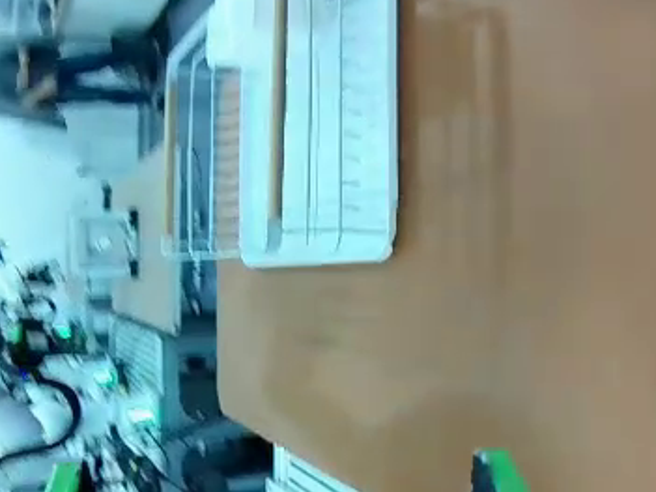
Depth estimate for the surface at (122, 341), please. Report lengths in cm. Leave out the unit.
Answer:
240.5
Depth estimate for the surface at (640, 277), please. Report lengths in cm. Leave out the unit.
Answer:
42.1
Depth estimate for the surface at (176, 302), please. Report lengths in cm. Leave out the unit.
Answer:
196.6
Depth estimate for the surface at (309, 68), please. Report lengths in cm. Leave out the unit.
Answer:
66.4
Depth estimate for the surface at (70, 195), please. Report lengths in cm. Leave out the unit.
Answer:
506.1
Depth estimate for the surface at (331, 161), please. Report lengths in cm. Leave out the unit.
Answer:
69.1
